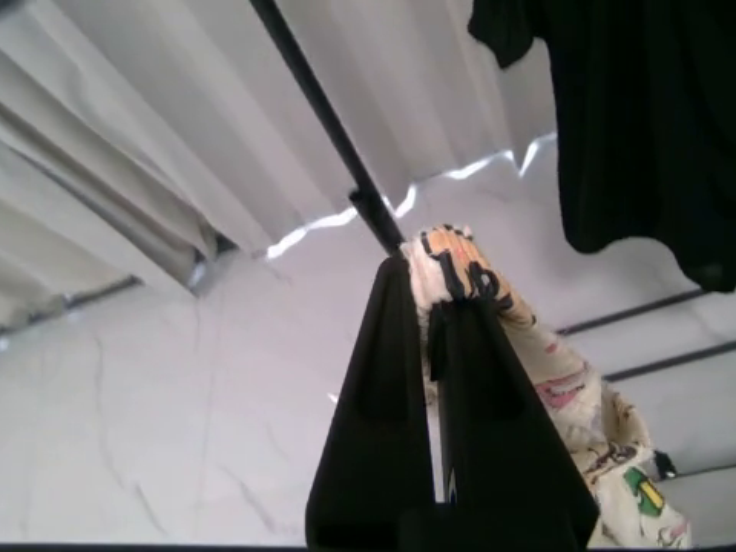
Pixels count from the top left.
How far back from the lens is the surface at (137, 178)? approx. 153 cm
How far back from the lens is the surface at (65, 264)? approx. 182 cm
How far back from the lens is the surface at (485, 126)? approx. 149 cm
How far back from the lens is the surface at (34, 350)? approx. 207 cm
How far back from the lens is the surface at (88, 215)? approx. 150 cm
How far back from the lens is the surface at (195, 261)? approx. 186 cm
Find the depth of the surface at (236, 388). approx. 153 cm
